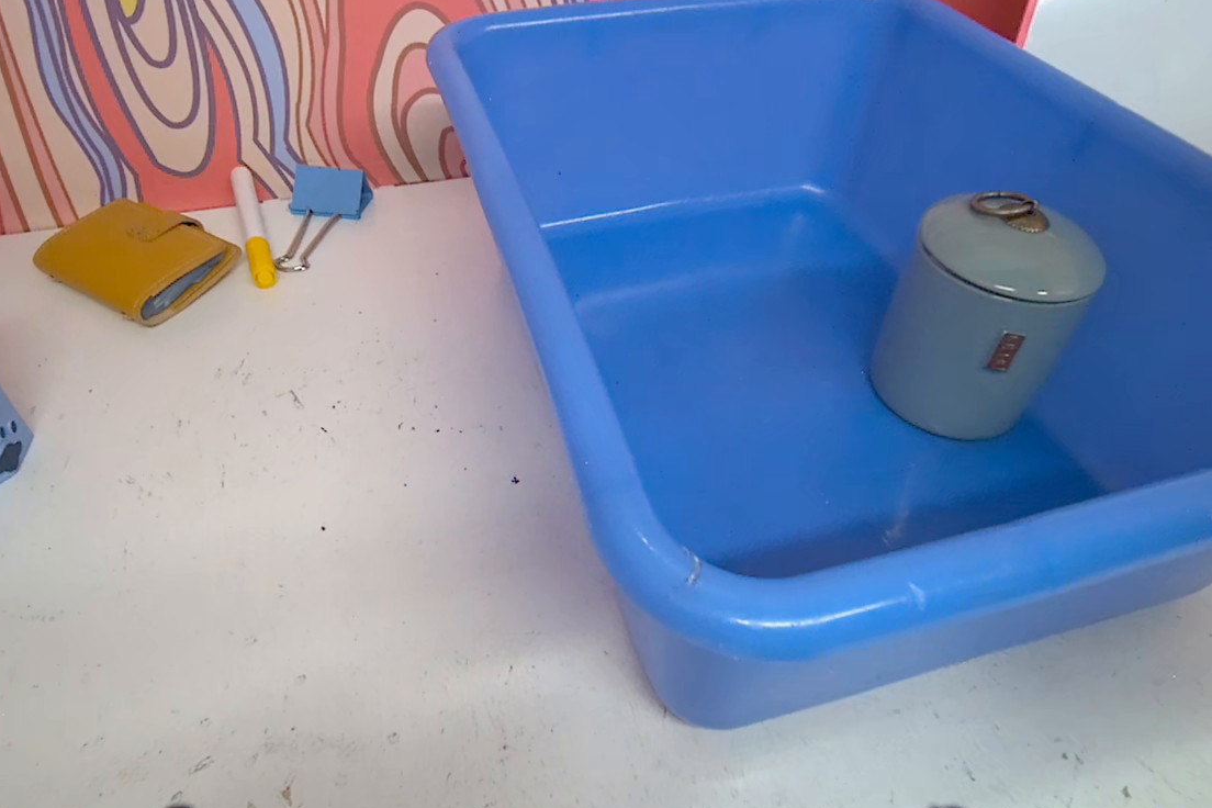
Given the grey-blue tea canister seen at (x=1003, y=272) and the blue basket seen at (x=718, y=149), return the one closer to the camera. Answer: the grey-blue tea canister
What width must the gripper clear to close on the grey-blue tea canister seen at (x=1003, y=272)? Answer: 7.8 cm
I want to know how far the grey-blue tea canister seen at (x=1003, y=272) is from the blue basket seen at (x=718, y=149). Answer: 23.0 cm
